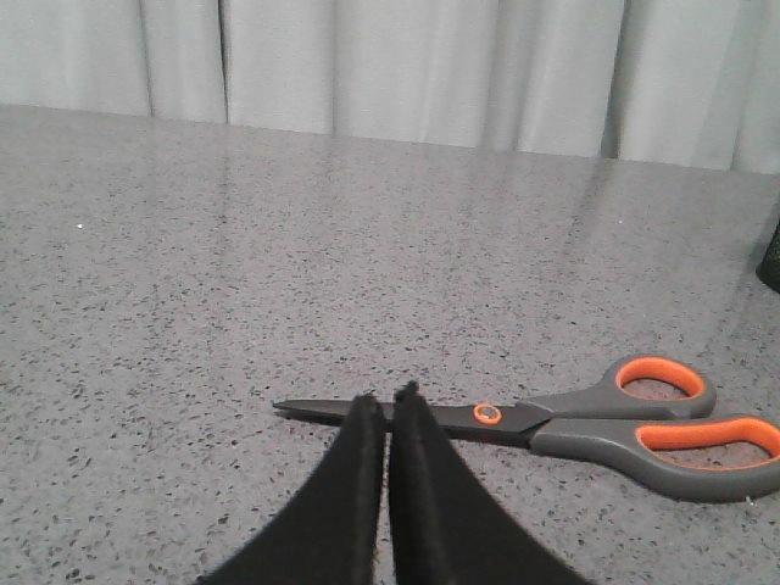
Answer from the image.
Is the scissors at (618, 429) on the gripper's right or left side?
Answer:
right
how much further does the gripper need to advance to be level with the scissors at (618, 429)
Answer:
9.5 centimeters
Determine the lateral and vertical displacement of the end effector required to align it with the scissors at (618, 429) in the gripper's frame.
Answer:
8.8 centimeters to the right and 6.6 centimeters down
